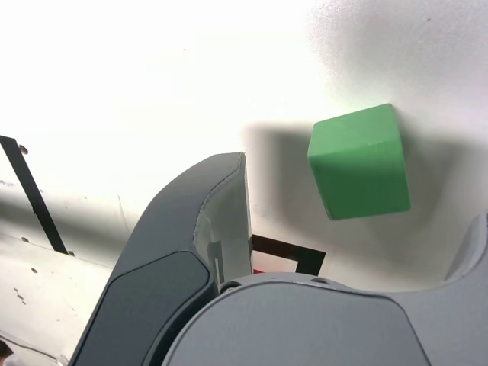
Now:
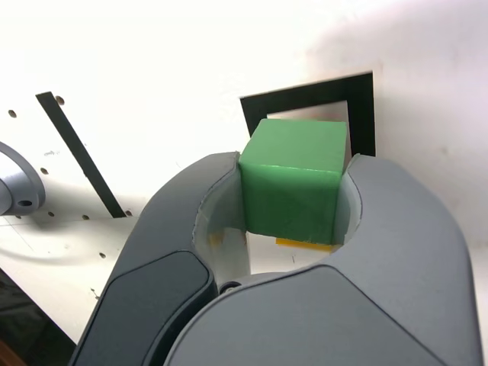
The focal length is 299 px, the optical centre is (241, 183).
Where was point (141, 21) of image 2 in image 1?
[125, 129]
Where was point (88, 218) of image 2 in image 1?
[27, 241]
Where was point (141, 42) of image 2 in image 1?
[120, 144]
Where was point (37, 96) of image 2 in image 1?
[0, 138]
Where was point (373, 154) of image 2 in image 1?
hidden
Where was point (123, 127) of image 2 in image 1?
[84, 194]
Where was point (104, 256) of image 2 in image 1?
[35, 272]
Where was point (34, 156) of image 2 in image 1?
out of view
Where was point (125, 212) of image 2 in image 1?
[68, 251]
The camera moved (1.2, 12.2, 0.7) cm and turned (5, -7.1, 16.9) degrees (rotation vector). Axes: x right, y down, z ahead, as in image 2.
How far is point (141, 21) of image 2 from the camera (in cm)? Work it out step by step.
Same point in image 1: (125, 129)
Lens distortion: small
With the camera's turn undone = (125, 129) rotated by (-5, 7.1, -16.9) degrees = (160, 186)
Parallax in y = 186 - 21 = 165 px
Pixels from centre = 186 - 183 = 3 px
Depth = (focal length * move down - pixels from centre * move ahead) / parallax = (299 * 12.2 - 3 * 0.7) / 165 = (3647.8 - 2.1) / 165 = 3645.7 / 165 = 22.1 cm
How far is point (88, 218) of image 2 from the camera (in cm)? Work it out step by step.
Same point in image 1: (27, 241)
Lens distortion: small
With the camera's turn undone = (27, 241) rotated by (-5, 7.1, -16.9) degrees = (101, 315)
Parallax in y = 315 - 218 = 97 px
Pixels from centre = 315 - 183 = 132 px
Depth = (focal length * move down - pixels from centre * move ahead) / parallax = (299 * 12.2 - 132 * 0.7) / 97 = (3647.8 - 92.4) / 97 = 3555.4 / 97 = 36.7 cm
